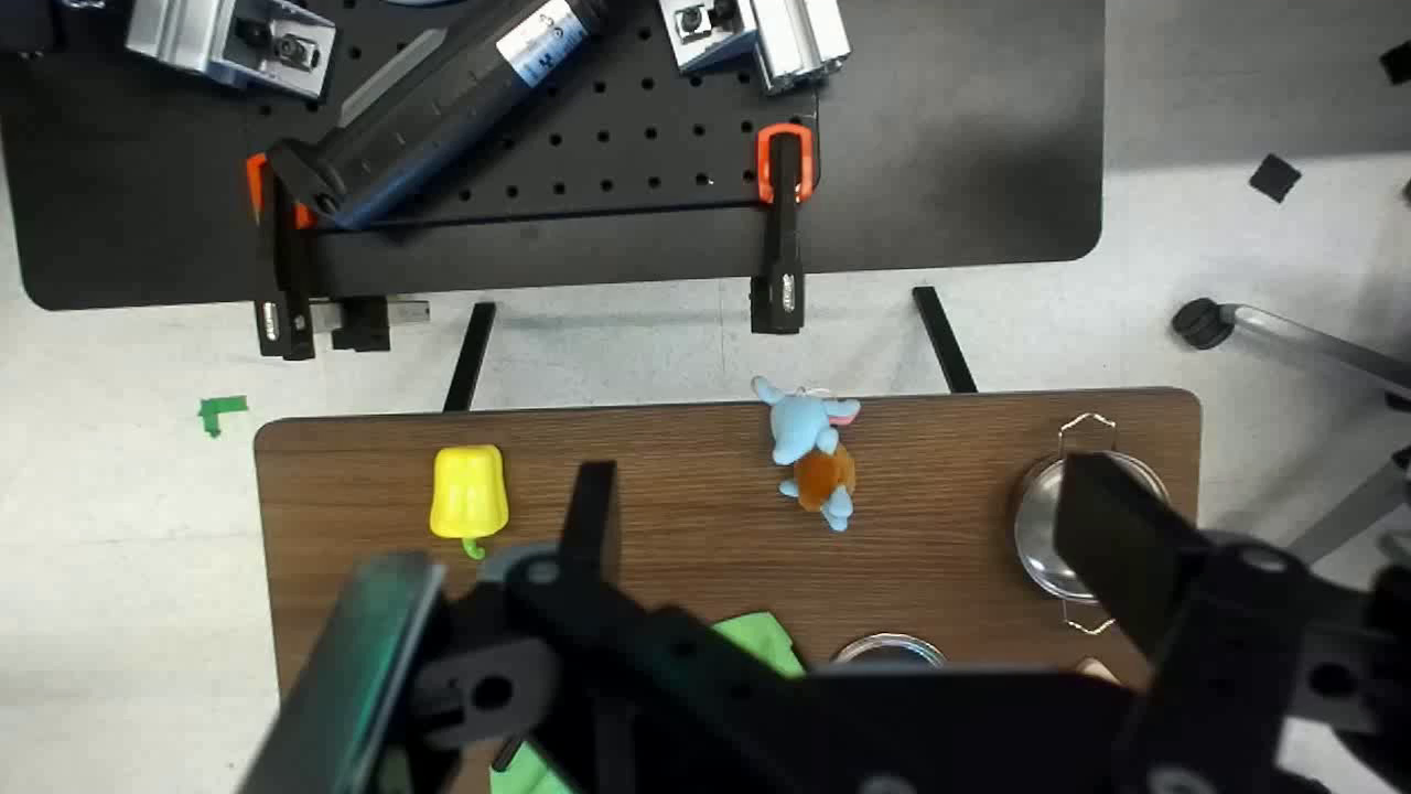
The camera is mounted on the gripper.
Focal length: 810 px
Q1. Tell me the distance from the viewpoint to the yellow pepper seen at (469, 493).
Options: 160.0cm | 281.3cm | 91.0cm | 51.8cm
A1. 51.8cm

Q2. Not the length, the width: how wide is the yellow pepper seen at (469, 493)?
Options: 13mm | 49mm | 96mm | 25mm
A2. 49mm

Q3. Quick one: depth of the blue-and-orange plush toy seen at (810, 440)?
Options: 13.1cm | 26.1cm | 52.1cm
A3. 52.1cm

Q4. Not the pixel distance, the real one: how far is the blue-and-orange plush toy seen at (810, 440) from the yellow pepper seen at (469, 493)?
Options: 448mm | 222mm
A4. 222mm

